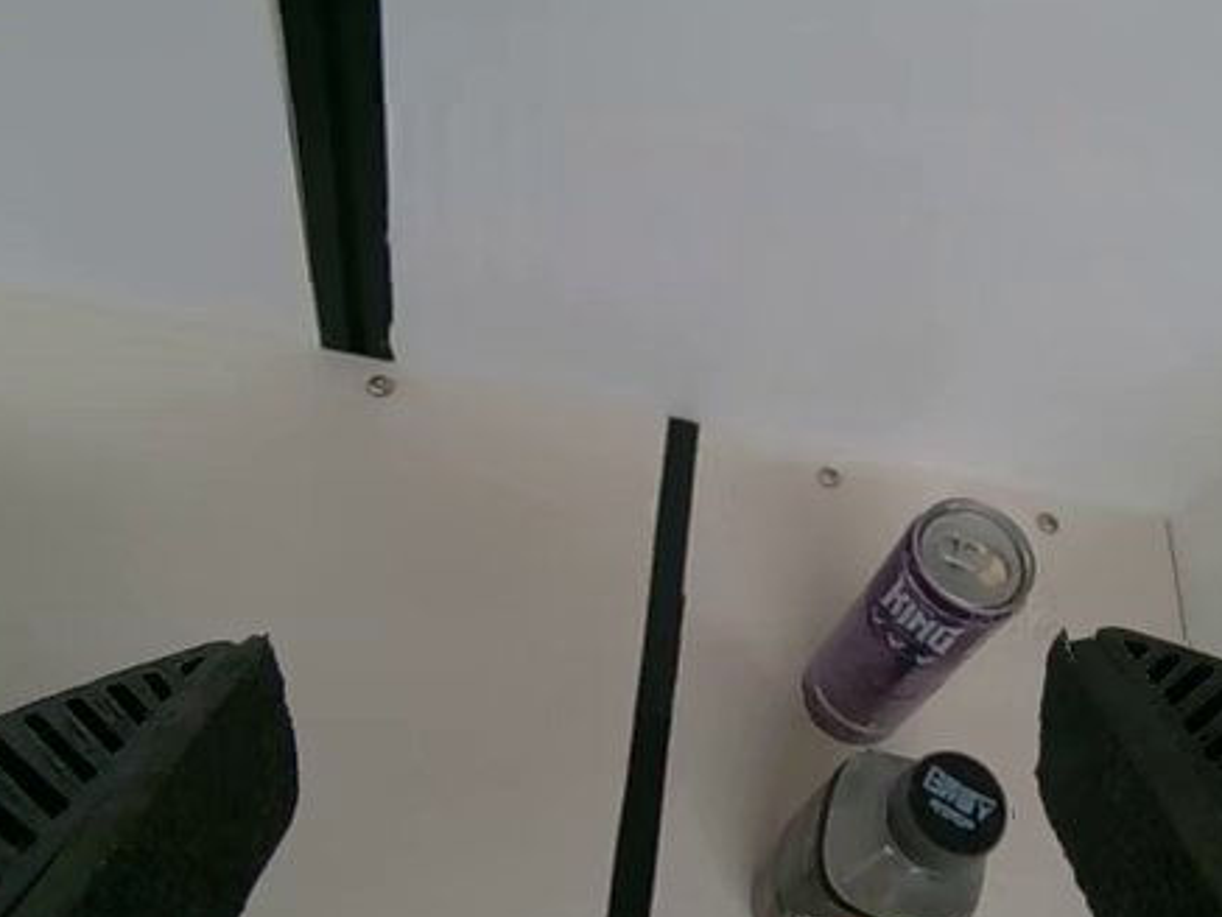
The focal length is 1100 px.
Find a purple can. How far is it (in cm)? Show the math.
Position in the image: (957, 574)
Endpoints: (872, 580), (957, 665)
Size in the image = sqrt((957 - 872)**2 + (665 - 580)**2) = 120 px
True size ~ 5.2 cm
Depth = focal length * true size / size in the image = 1100 * 5.2 / 120 = 47.7 cm
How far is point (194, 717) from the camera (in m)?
0.096
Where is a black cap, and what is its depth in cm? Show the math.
Position in the image: (952, 792)
Endpoints: (954, 753), (954, 854)
Size in the image = 854 - 753 = 101 px
True size ~ 3.6 cm
Depth = focal length * true size / size in the image = 1100 * 3.6 / 101 = 39.2 cm
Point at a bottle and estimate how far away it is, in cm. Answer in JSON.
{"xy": [871, 876], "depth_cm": 40.1}
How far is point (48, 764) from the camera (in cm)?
8.7
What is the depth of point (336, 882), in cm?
47.5
